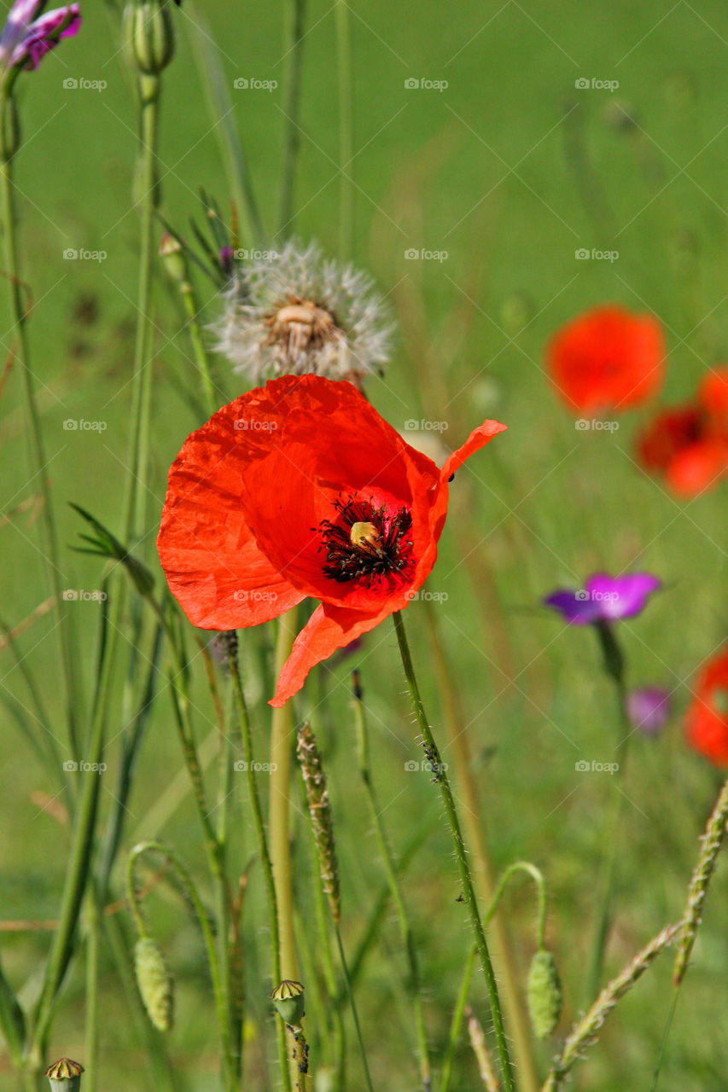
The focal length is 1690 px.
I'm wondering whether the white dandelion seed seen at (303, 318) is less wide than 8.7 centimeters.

yes

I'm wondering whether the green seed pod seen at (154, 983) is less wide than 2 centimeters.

yes

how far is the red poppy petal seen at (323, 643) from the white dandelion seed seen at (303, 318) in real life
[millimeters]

About 108 millimeters, straight-line.

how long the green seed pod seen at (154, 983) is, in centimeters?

close to 2.1 centimeters

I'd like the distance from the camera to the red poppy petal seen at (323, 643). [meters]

Around 0.334 meters.

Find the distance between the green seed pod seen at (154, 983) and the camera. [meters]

The green seed pod seen at (154, 983) sits about 0.374 meters away.

